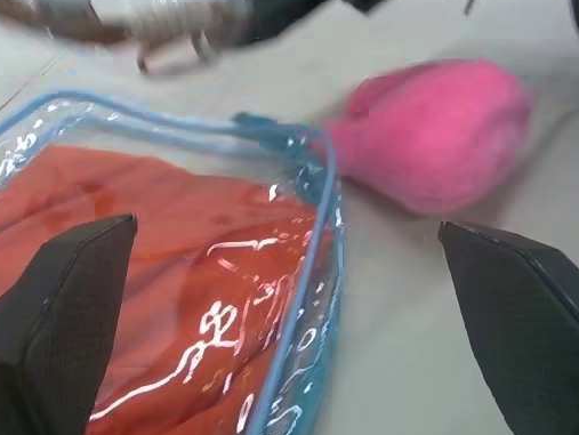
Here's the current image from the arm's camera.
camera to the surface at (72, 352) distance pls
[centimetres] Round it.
7 centimetres.
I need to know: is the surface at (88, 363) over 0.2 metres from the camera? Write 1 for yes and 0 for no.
0
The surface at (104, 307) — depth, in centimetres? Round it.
8 centimetres.
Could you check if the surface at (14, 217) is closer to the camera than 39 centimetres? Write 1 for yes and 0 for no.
1
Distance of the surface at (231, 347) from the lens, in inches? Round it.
6 inches.
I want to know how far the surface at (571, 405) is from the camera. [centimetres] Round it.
7 centimetres.
